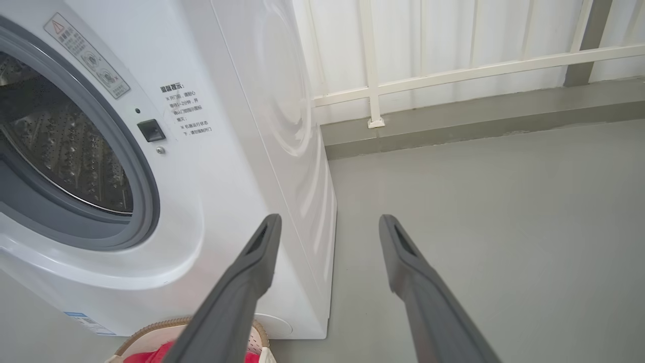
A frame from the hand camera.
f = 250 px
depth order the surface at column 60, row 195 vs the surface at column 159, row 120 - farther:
the surface at column 60, row 195
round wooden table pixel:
not in the image
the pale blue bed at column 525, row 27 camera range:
not in view
